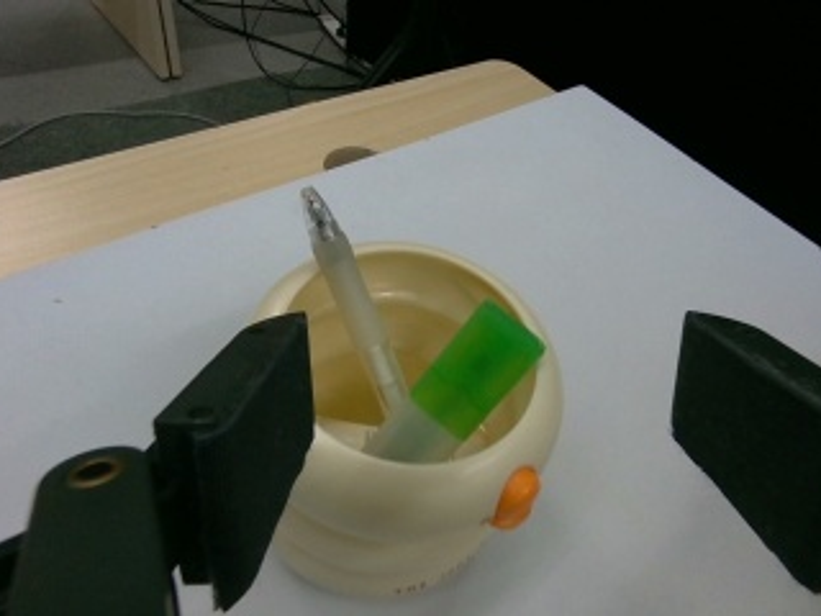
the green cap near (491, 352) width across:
24 millimetres
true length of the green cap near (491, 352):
39 millimetres
